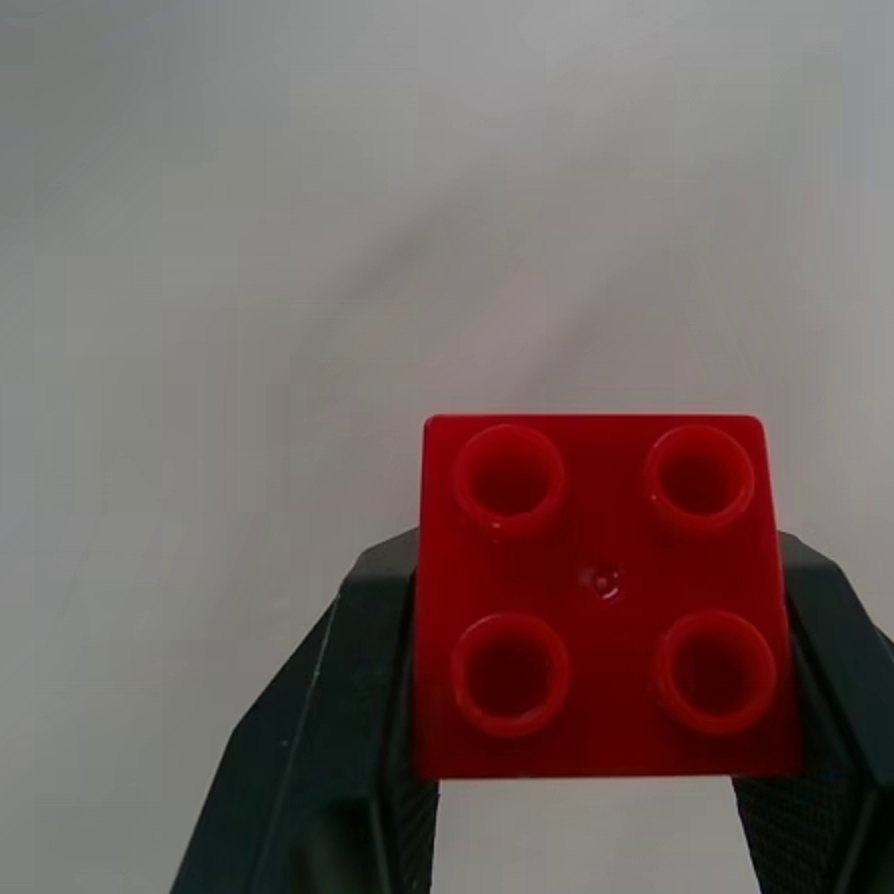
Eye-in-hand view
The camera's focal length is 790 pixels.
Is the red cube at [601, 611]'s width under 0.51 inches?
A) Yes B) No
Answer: B
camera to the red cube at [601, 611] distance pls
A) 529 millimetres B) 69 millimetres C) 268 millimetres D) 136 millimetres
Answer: B
